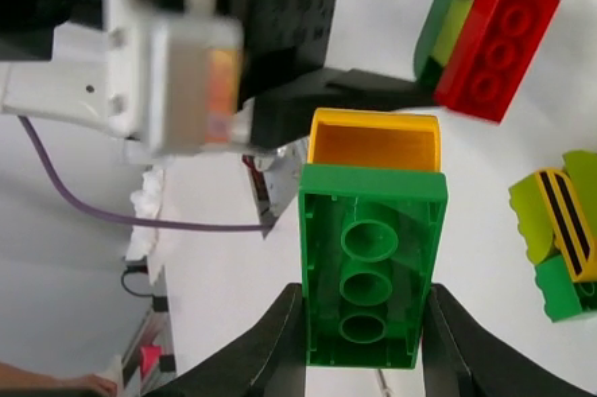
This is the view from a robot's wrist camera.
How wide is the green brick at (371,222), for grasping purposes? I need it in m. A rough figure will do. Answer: Roughly 0.03 m.
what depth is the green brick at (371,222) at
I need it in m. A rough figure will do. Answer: 0.12 m, roughly.
